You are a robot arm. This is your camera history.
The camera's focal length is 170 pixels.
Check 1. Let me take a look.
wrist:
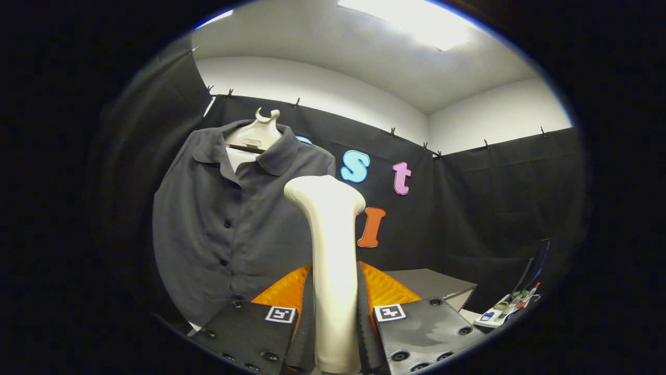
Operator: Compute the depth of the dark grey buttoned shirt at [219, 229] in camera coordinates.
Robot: 277 millimetres
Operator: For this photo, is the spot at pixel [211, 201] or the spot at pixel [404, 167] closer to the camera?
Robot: the spot at pixel [211, 201]
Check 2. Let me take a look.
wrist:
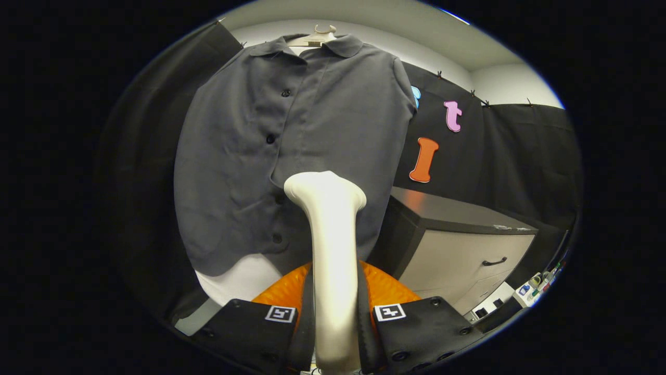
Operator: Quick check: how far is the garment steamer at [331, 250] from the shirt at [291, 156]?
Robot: 192 millimetres
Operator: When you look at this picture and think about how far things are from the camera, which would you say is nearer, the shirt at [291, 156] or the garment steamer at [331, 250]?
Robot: the garment steamer
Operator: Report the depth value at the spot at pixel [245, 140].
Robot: 245 millimetres
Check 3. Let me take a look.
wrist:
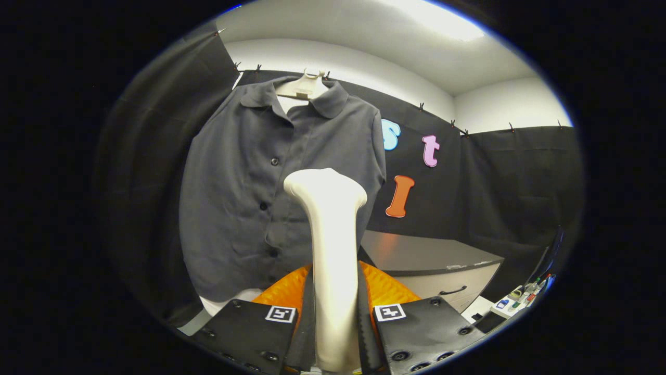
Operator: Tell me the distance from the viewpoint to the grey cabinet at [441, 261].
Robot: 367 millimetres
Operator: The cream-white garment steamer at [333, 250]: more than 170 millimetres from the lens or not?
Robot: no
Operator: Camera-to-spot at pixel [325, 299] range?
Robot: 88 millimetres
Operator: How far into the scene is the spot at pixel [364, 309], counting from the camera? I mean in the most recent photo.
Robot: 71 millimetres
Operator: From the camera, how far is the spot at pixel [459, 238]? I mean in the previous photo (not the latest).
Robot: 221 millimetres
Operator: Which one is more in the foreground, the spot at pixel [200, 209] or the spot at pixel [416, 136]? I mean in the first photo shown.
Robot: the spot at pixel [200, 209]
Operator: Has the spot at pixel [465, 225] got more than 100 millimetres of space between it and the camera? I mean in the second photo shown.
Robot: yes
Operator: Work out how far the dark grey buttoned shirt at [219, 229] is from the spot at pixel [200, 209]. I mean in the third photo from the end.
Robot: 67 millimetres
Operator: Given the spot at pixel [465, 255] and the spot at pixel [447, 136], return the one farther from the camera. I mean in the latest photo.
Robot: the spot at pixel [447, 136]
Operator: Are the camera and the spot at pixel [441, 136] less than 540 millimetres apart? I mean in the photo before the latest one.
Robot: no
